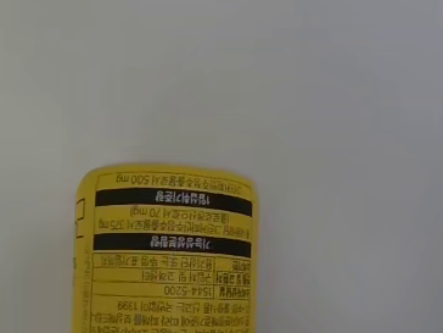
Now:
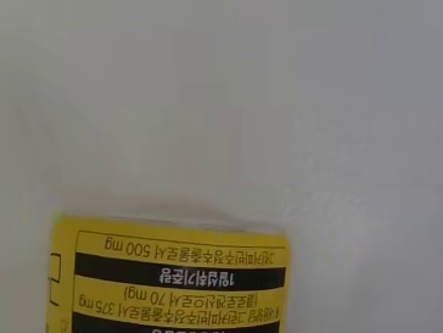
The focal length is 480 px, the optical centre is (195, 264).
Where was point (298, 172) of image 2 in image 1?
[268, 158]
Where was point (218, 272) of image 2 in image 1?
[197, 194]
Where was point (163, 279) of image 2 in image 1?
[158, 199]
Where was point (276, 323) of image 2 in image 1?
[248, 244]
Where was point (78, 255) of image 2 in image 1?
[97, 192]
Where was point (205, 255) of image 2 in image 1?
[187, 181]
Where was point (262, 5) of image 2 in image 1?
[230, 39]
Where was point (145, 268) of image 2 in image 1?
[145, 192]
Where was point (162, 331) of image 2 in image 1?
[159, 236]
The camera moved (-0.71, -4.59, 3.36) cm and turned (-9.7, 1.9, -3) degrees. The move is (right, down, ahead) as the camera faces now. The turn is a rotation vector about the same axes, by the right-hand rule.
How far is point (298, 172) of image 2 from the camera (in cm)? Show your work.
Match in image 1: (268, 158)
Lens distortion: small
Without the rotation = (268, 158) rotated by (9.7, -1.9, 3) degrees = (263, 73)
Parallax in y = 73 - 172 = -99 px
Pixels from centre = 73 - 264 = -191 px
Depth = (focal length · move down - pixels from centre · move ahead) / parallax = (480 · (-4.59) - (-191) · 3.36) / (-99) = (-2203.2 - (-641.76)) / (-99) = -1561.44 / (-99) = 15.8 cm
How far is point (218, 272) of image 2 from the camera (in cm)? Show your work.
Match in image 1: (197, 194)
Lens distortion: small
Without the rotation = (197, 194) rotated by (9.7, -1.9, 3) degrees = (187, 108)
Parallax in y = 108 - 272 = -164 px
Pixels from centre = 108 - 264 = -156 px
Depth = (focal length · move down - pixels from centre · move ahead) / parallax = (480 · (-4.59) - (-156) · 3.36) / (-164) = (-2203.2 - (-524.16)) / (-164) = -1679.04 / (-164) = 10.2 cm
